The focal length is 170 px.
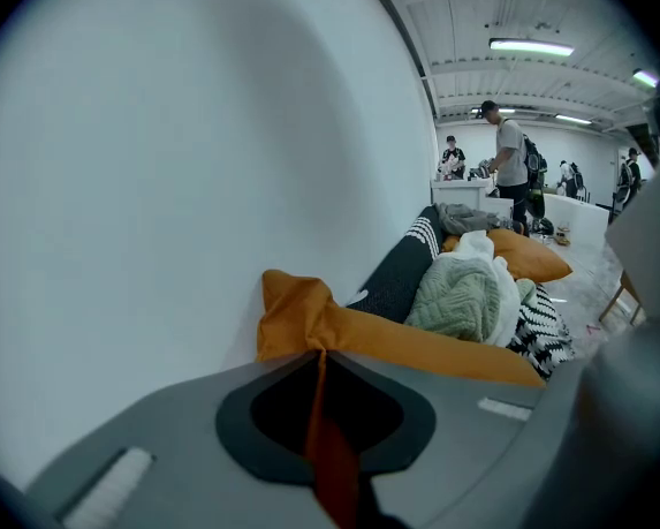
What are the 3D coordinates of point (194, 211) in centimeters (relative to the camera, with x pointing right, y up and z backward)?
(-10.3, 4.1, -10.8)

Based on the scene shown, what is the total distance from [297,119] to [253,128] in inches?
2.83

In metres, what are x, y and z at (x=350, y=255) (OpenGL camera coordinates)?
(0.037, 0.016, -0.304)

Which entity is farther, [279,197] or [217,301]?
[279,197]

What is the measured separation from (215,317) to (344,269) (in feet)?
0.684

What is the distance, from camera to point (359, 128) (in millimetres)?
304

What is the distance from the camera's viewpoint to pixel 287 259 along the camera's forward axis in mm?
190

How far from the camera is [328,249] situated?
0.252 m

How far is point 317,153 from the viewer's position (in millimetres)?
212

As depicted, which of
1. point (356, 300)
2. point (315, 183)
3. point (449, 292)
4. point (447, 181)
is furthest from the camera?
point (447, 181)

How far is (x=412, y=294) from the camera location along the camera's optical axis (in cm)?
35.5

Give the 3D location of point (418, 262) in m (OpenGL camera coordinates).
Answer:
(0.248, 0.007, -0.456)

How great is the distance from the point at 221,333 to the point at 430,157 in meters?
1.953

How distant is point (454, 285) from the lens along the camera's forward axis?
0.354 meters

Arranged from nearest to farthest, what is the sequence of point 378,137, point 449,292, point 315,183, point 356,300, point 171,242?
point 171,242 → point 315,183 → point 356,300 → point 449,292 → point 378,137

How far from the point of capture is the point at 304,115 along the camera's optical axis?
0.607 ft

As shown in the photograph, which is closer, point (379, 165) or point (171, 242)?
point (171, 242)

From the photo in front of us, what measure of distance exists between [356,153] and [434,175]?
159.6cm

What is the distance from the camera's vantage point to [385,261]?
402 mm

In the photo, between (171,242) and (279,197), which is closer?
(171,242)

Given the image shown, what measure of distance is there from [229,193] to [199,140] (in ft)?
0.170

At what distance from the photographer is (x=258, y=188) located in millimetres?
152

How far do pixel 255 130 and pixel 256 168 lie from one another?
0.041 meters
